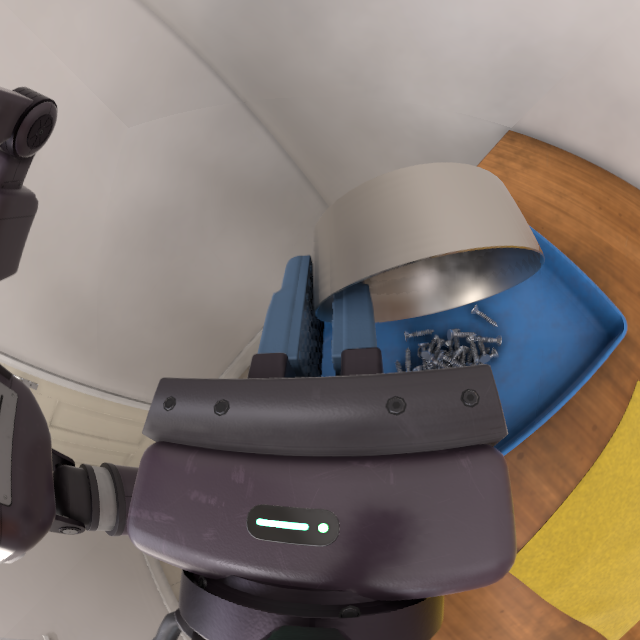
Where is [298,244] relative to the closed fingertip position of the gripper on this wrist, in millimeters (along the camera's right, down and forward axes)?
(-96, -306, 1051)

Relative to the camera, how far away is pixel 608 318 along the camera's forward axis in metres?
0.112

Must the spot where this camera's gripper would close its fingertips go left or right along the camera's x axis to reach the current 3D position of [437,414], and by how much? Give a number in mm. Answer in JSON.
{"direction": "right", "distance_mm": 22}

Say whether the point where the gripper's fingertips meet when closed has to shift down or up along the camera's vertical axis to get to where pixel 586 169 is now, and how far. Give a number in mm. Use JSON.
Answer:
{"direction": "up", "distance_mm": 127}

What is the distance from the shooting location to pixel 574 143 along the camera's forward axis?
158mm

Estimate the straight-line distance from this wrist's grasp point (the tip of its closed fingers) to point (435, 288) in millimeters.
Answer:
69

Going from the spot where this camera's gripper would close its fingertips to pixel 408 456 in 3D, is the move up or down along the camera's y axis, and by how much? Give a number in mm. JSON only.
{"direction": "down", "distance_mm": 45}

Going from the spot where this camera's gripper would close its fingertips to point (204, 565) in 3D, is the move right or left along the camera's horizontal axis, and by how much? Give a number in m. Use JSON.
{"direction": "left", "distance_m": 0.029}

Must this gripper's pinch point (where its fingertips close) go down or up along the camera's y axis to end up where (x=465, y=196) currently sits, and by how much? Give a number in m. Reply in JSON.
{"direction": "up", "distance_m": 0.020}

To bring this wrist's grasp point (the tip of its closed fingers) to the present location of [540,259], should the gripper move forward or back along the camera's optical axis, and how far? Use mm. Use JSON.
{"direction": "back", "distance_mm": 46}

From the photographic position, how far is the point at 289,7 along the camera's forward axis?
9.07 inches

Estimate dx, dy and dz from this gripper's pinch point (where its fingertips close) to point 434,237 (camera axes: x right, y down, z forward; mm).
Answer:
(25, -6, -62)

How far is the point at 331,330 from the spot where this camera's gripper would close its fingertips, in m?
0.102

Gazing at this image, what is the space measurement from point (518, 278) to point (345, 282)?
0.093 m

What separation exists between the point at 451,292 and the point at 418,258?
0.320 ft

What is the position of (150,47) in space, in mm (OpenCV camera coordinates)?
(-478, -768, 427)

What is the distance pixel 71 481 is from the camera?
31.1cm

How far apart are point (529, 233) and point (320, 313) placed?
8.9 centimetres

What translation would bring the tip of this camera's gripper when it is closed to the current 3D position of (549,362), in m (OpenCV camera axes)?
(0.142, 0.043, 0.008)

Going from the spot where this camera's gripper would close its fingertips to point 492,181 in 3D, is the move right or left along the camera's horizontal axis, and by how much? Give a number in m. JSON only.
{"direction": "right", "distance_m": 0.053}
